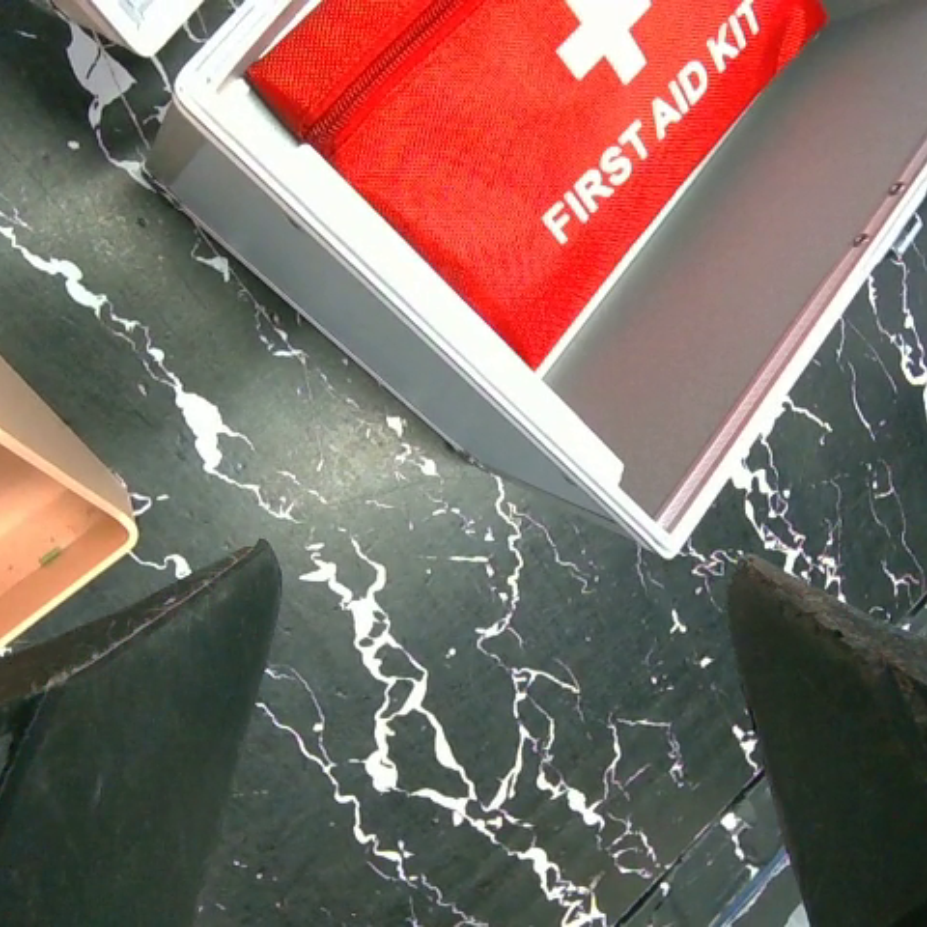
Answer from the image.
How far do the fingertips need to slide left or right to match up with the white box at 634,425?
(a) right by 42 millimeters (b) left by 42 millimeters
(a) right by 42 millimeters
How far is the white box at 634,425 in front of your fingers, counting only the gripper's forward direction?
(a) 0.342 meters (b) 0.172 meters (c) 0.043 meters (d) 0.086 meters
(d) 0.086 meters
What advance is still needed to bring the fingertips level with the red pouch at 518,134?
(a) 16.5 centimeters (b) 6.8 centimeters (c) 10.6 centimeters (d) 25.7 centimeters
(a) 16.5 centimeters
